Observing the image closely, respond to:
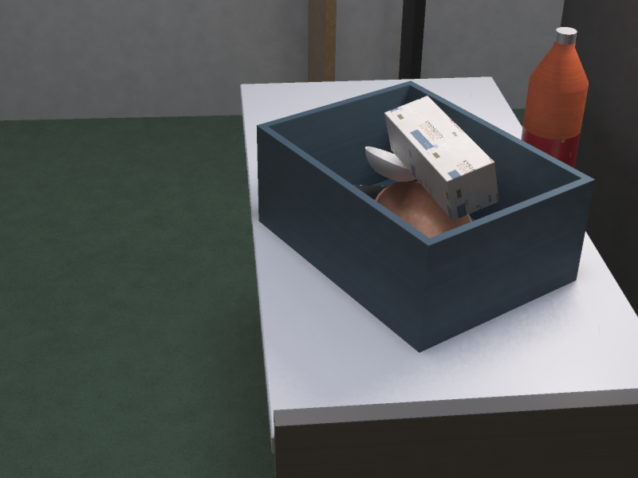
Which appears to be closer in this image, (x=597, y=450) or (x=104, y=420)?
(x=597, y=450)

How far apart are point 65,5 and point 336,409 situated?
3006 mm

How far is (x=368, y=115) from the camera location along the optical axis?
1623mm

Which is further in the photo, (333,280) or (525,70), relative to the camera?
(525,70)

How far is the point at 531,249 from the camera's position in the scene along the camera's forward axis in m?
1.374

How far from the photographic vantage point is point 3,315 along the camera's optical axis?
2.763 m

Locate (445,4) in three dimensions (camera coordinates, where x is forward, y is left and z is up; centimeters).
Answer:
(366.4, -46.1, 85.7)

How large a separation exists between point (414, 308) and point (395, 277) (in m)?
0.049

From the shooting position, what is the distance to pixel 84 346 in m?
2.654

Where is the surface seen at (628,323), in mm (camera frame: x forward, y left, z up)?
(1391, -429, -118)

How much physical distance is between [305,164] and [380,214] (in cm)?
17.3

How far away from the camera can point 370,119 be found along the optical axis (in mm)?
1630

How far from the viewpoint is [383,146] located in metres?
1.676

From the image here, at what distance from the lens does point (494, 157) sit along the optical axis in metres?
1.526

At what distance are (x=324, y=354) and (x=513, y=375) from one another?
24.6 centimetres

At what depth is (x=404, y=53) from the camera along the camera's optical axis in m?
3.275

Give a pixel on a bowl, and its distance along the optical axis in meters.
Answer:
(387,166), 1.503 meters
